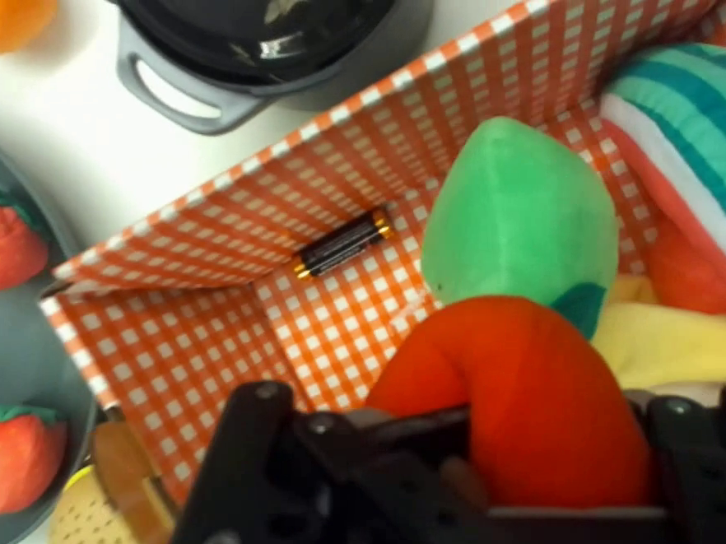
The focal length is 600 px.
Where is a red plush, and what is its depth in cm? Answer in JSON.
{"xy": [518, 387], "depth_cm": 12.2}
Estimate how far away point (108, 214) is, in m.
0.303
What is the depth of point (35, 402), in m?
0.318
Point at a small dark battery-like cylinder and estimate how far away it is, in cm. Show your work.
Location: (342, 244)
Edges: (293, 271), (390, 218)
Span in pixels = sqrt((390 - 293)^2 + (271 - 218)^2) = 111 px
True span: about 5.2 cm
Depth = focal length * true span / span in pixels = 600 * 5.2 / 111 = 28.1 cm
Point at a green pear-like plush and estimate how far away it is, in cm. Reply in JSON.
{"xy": [523, 209], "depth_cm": 17.6}
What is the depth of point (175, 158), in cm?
29.3
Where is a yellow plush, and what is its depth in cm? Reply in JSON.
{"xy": [681, 345], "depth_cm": 21.3}
